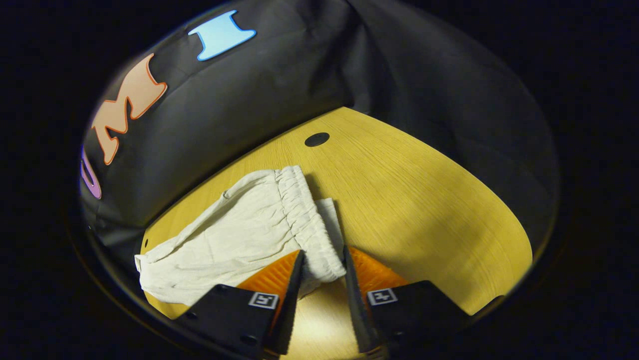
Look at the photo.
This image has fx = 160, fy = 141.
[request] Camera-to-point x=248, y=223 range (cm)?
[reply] It's roughly 18.7 cm from the lens.
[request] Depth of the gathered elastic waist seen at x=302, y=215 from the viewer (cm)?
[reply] The camera is 15.6 cm from the gathered elastic waist seen at x=302, y=215.
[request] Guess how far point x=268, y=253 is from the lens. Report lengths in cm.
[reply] Around 14.6 cm.
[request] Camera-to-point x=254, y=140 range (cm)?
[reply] Roughly 41.9 cm from the viewpoint.
